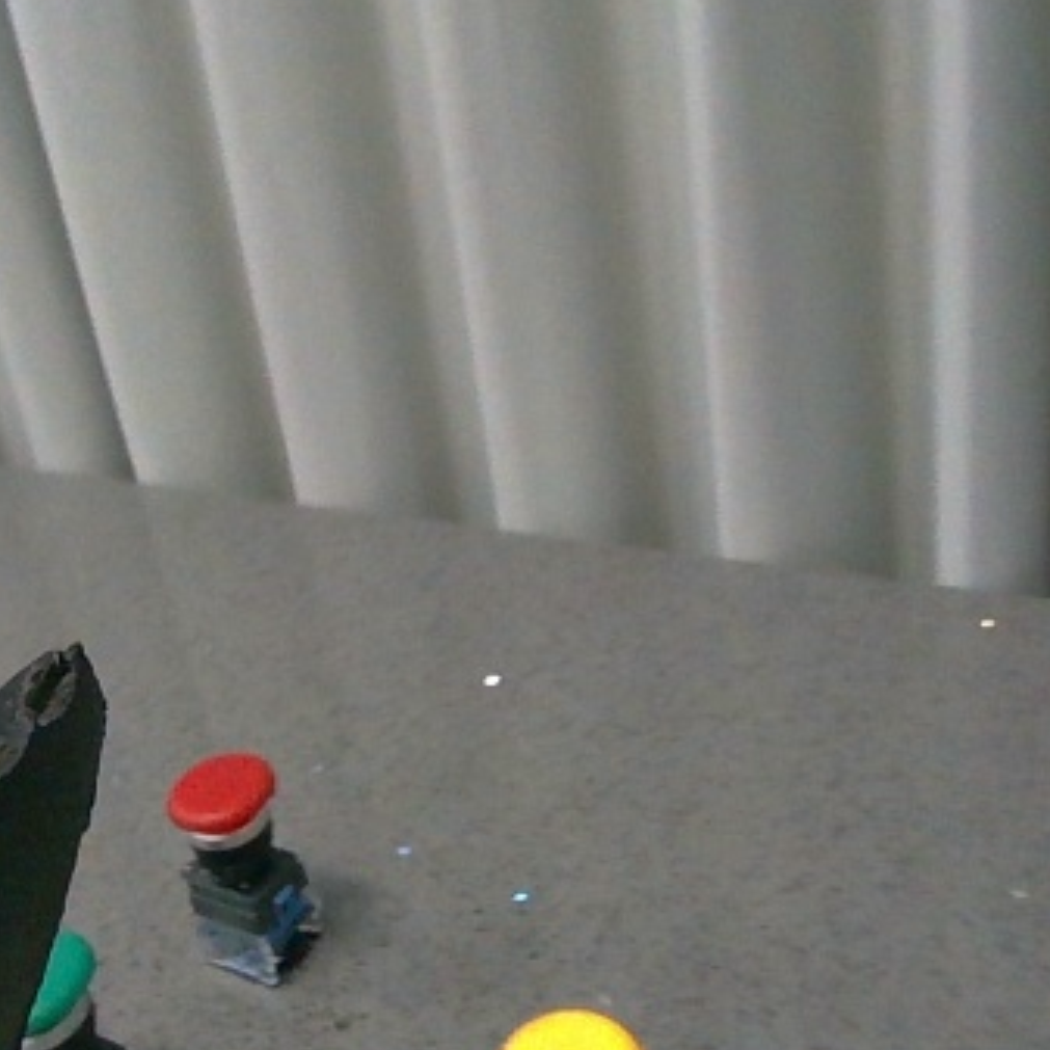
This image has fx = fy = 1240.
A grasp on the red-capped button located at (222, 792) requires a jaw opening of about 3.6 cm.
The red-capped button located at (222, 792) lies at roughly 42.5 cm from the camera.
